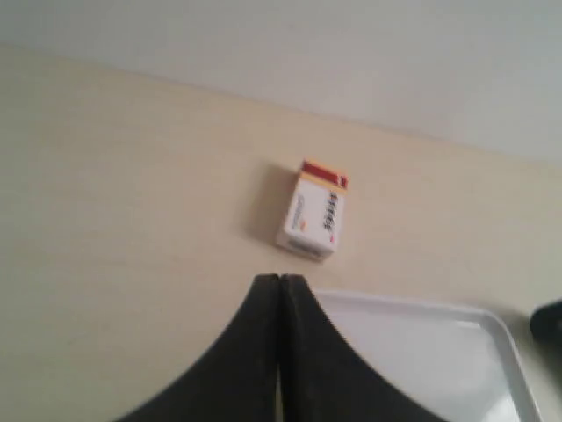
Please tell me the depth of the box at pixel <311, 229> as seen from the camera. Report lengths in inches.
18.1 inches.
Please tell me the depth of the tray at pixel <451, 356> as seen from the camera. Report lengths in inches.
17.5 inches.
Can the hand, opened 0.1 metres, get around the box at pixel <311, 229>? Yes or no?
Yes.
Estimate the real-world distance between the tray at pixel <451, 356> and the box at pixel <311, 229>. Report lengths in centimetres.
19.1 centimetres.
